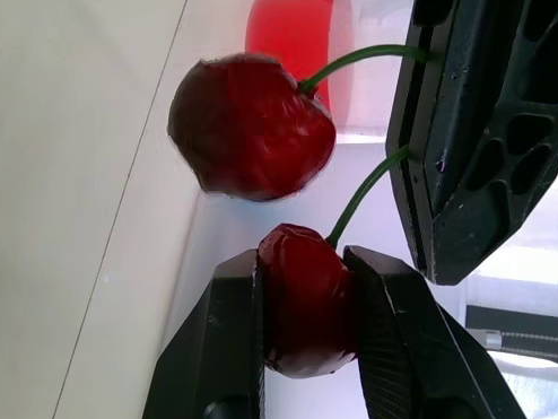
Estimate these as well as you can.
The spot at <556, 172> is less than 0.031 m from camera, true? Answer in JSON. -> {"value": false}
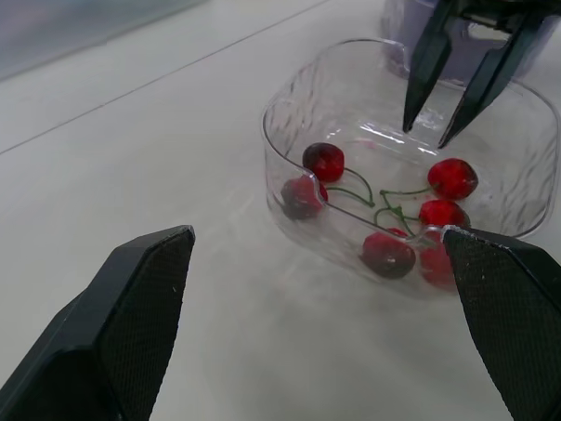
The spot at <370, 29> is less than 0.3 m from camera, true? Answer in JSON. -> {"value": false}
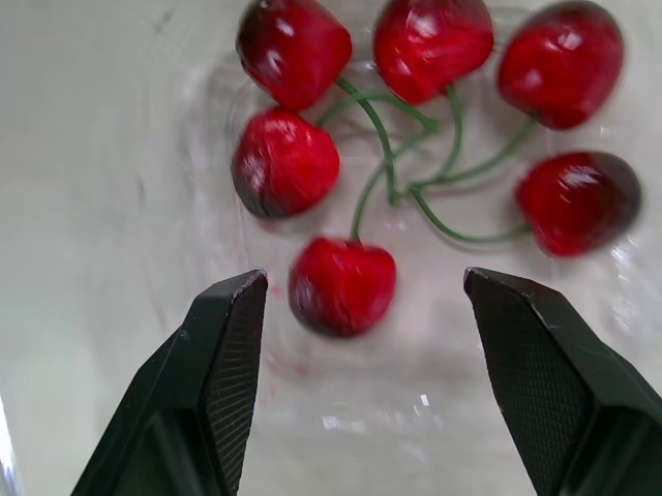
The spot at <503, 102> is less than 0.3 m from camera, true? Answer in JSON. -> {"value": true}
